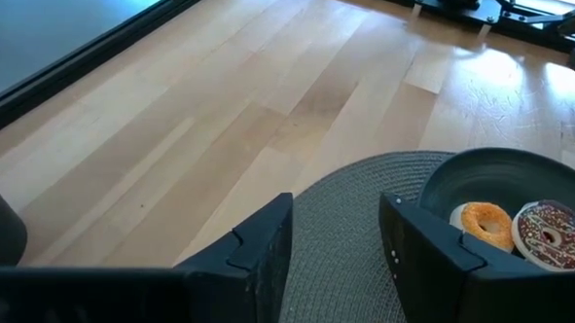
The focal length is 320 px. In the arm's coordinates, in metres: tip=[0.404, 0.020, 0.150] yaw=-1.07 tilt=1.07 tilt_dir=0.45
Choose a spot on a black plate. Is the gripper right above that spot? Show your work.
Black plate: at (510, 178)
Spot straight below the gripper: (305, 318)
Error right in the image ≈ 0.187 m
Error up in the image ≈ 0.115 m
Image right, in the arm's axes = (cos(yaw), sin(yaw)) = (cos(-1.07), sin(-1.07)) = (0.480, -0.877)
Image up, in the arm's axes = (-sin(yaw), cos(yaw)) = (0.877, 0.480)
Move = error right × image right + error up × image up = 0.187 × (0.480, -0.877) + 0.115 × (0.877, 0.480) = (0.191, -0.109) m
New position = tip + move = (0.404, 0.020) + (0.191, -0.109) = (0.595, -0.089) m
Length of the move = √(0.191² + (-0.109)²) = 0.220 m
Lined up (within 0.02 m)? 0.220 ≥ 0.02, so no
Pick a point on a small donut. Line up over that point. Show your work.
Small donut: at (551, 233)
Spot straight below the gripper: (305, 318)
Error right in the image ≈ 0.175 m
Error up in the image ≈ 0.048 m
Image right, in the arm's axes = (cos(yaw), sin(yaw)) = (cos(-1.07), sin(-1.07)) = (0.480, -0.877)
Image up, in the arm's axes = (-sin(yaw), cos(yaw)) = (0.877, 0.480)
Move = error right × image right + error up × image up = 0.175 × (0.480, -0.877) + 0.048 × (0.877, 0.480) = (0.126, -0.130) m
New position = tip + move = (0.404, 0.020) + (0.126, -0.130) = (0.530, -0.110) m
Length of the move = √(0.126² + (-0.130)²) = 0.181 m
Already lined up (within 0.02 m)? 0.181 ≥ 0.02, so no
